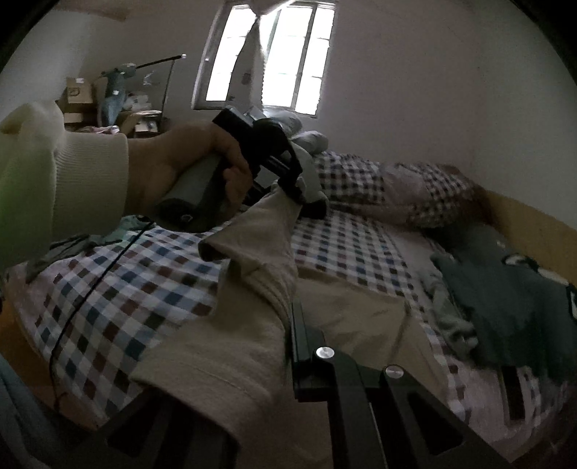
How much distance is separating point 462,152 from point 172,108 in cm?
219.3

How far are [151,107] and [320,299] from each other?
1912 mm

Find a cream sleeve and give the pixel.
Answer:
(70, 180)

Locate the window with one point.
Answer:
(270, 57)

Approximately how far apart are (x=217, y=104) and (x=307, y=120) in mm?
701

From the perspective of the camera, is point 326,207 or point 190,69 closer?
point 326,207

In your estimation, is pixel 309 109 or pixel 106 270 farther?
pixel 309 109

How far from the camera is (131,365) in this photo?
179 mm

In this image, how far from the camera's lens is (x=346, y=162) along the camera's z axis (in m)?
1.00

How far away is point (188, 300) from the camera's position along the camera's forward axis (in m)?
0.29

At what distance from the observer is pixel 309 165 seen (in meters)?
0.74

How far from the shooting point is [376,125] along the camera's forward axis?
4.121 ft

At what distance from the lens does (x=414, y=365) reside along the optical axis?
0.24 meters

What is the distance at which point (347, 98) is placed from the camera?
1235 millimetres

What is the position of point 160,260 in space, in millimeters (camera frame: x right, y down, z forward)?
(-232, 44, 361)

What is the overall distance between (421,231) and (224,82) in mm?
1699

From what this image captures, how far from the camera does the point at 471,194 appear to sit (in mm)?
839

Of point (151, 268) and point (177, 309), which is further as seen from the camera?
point (151, 268)

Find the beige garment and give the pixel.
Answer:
(248, 297)

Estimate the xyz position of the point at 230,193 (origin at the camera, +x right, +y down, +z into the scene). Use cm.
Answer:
(-4.1, -3.0, 15.7)
